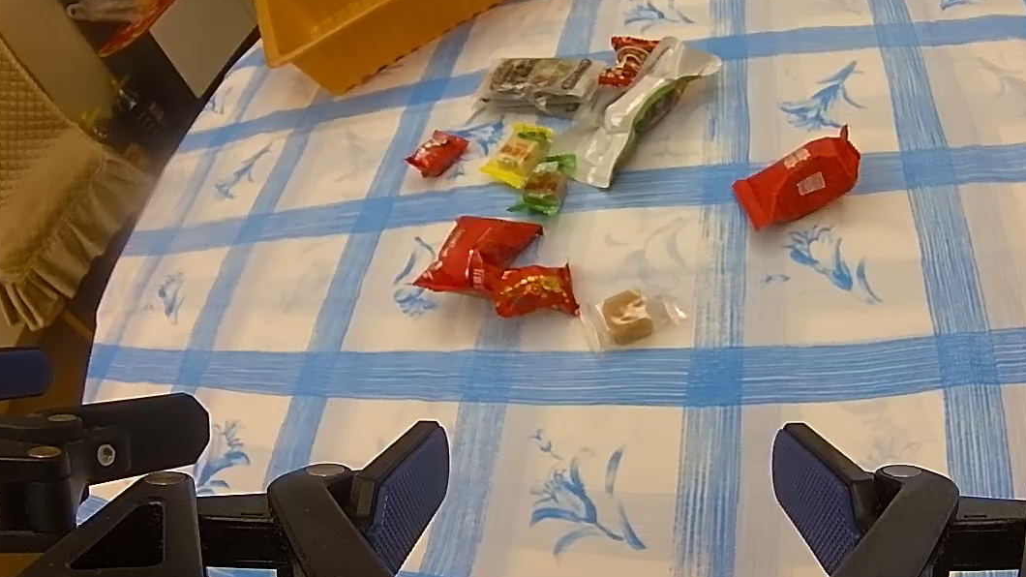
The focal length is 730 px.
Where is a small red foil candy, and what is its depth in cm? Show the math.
Position in the image: (819, 171)
Endpoints: (746, 212), (858, 151)
Size in pixels = √((858 − 746)² + (212 − 151)²) = 128 px
Real size ≈ 6.5 cm
Depth = focal length × real size ÷ size in pixels = 730 × 6.5 ÷ 128 = 37.1 cm
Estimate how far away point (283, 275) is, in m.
0.443
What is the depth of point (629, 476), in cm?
30.2
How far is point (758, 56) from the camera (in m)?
0.448
